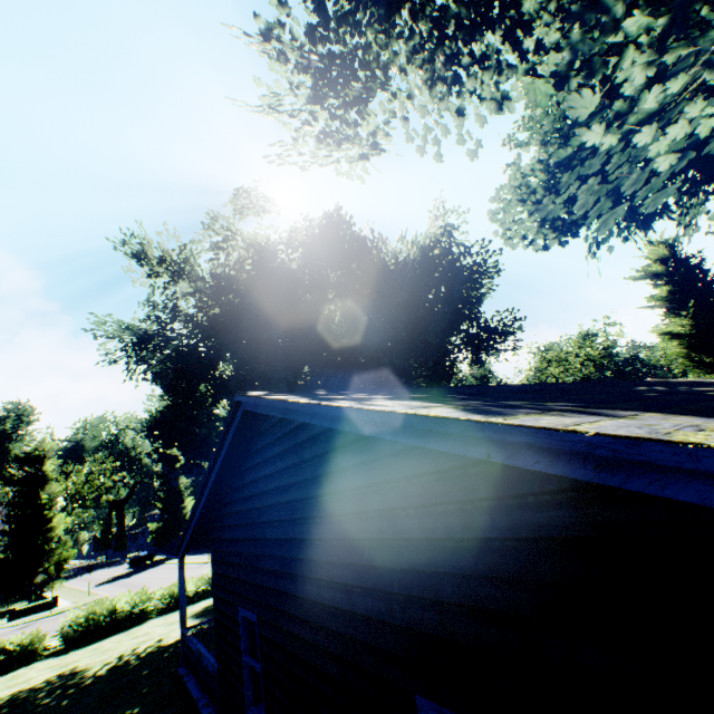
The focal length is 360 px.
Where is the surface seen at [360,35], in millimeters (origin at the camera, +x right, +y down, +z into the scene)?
(89, -7339, 8141)

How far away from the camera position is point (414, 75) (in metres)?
10.1

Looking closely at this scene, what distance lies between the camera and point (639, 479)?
4.25 feet

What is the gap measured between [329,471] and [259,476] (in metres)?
2.37

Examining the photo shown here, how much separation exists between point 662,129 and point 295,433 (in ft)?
32.3

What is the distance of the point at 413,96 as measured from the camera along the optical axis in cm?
953

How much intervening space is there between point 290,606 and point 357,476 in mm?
2632

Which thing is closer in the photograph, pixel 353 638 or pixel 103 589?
pixel 353 638

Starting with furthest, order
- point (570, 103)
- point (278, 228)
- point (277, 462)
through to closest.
point (278, 228) > point (570, 103) > point (277, 462)

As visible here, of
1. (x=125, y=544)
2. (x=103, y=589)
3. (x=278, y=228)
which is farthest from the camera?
(x=125, y=544)

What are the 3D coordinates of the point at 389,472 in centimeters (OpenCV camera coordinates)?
(30, 104, 323)

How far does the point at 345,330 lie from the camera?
23.8 meters

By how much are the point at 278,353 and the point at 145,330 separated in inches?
285

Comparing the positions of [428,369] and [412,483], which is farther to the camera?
[428,369]

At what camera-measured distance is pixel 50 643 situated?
17.7 m

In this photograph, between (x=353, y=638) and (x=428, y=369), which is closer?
(x=353, y=638)

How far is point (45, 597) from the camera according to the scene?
3206 centimetres

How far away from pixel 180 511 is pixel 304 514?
58946 millimetres

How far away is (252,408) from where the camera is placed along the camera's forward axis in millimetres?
4750

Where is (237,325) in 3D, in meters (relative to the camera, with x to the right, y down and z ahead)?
(-7.62, -2.02, 22.69)

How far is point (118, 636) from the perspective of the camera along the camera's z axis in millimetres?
16672

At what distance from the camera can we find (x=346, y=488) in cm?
380

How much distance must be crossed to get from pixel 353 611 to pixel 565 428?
10.9ft
